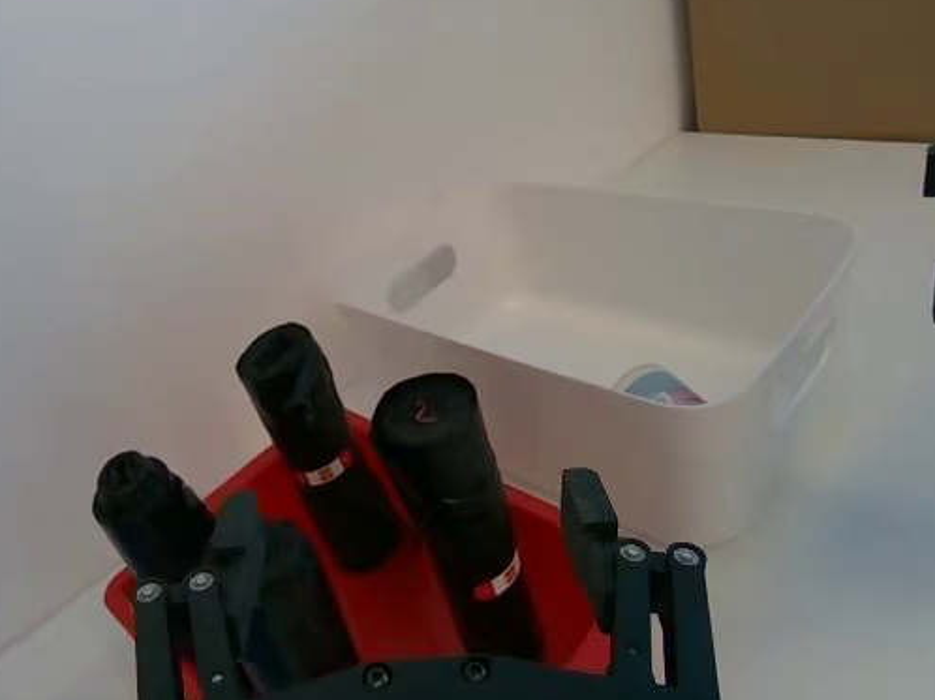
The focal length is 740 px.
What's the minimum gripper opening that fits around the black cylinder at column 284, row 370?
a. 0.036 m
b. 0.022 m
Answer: a.
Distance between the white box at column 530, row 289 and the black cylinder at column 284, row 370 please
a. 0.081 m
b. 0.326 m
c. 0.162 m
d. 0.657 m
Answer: b.
